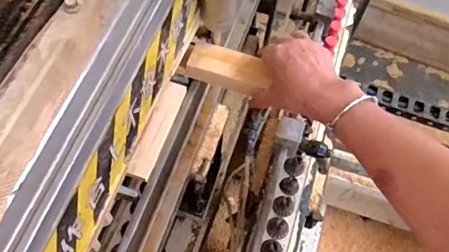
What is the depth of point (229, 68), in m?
0.520
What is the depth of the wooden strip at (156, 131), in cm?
51.1
